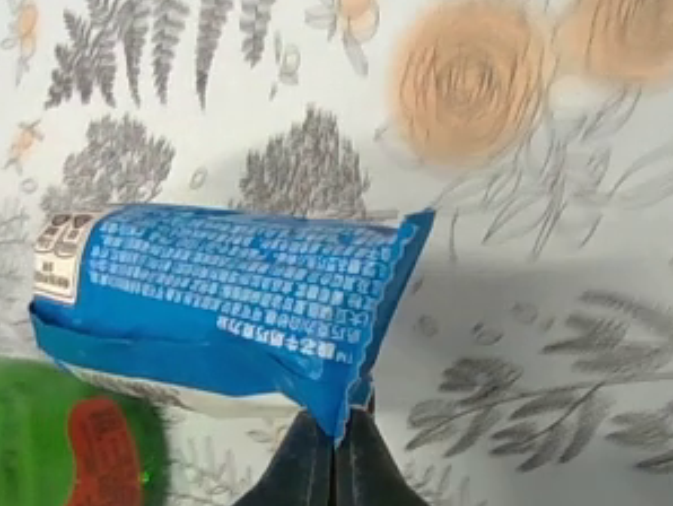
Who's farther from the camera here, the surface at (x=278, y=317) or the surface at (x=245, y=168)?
the surface at (x=245, y=168)
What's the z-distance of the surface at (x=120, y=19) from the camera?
0.290 m
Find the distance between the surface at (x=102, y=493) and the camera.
0.232 m
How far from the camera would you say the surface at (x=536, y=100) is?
0.192 m
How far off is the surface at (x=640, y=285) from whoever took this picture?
0.173 m
